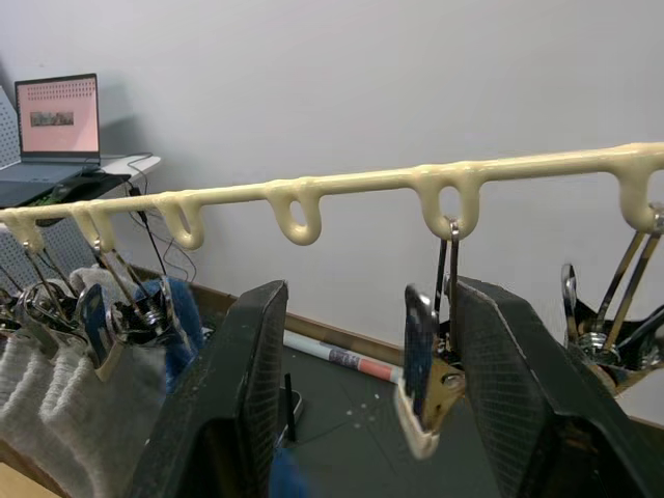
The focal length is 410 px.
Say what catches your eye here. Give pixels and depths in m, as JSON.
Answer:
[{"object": "free clip", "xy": [427, 379], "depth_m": 0.106}]

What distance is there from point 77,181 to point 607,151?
3.492 feet

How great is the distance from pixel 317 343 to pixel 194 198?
3.696 feet

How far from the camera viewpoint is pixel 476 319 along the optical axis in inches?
3.37

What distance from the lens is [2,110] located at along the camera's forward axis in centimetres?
123.8

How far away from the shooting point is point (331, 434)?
987 mm

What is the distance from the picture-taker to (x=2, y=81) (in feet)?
4.10

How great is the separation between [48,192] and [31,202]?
41 mm

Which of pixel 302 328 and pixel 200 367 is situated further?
pixel 302 328

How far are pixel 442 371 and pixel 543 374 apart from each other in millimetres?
43

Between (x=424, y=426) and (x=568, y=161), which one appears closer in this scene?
(x=568, y=161)

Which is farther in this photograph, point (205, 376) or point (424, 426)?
point (424, 426)

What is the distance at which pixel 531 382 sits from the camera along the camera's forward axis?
63 mm

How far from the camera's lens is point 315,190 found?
0.345ft

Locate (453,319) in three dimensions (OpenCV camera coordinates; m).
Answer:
(0.029, 0.018, 0.097)

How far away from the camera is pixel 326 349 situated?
1.18m

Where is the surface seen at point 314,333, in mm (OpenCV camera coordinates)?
(-54, 259, 1199)

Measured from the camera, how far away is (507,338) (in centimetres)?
7.0
